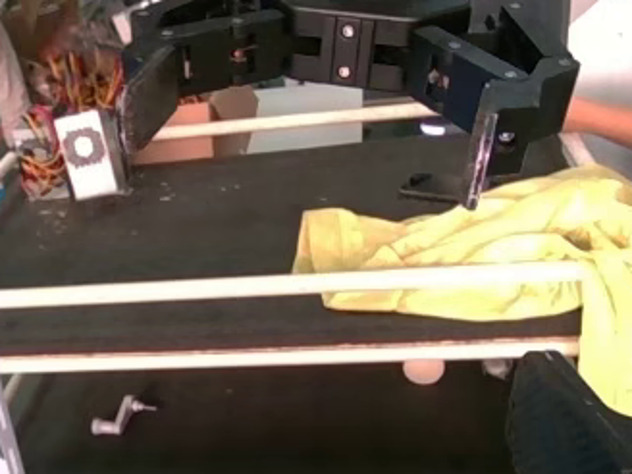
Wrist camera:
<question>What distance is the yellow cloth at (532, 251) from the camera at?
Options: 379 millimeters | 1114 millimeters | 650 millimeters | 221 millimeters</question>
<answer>1114 millimeters</answer>
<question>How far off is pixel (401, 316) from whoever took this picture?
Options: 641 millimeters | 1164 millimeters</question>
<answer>1164 millimeters</answer>
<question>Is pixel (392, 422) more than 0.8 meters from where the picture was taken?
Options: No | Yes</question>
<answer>Yes</answer>
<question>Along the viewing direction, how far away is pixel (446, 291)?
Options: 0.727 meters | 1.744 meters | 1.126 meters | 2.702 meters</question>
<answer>1.126 meters</answer>
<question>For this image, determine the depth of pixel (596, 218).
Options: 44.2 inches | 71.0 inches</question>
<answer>44.2 inches</answer>
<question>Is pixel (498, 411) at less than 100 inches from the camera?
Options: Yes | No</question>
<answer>Yes</answer>
